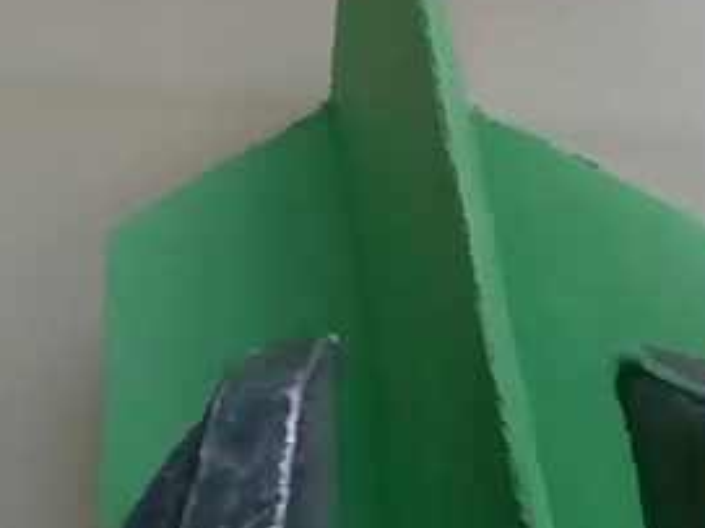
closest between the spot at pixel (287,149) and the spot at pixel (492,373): spot at pixel (492,373)
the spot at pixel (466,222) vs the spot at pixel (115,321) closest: spot at pixel (466,222)
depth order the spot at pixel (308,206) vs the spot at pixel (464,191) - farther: spot at pixel (308,206)
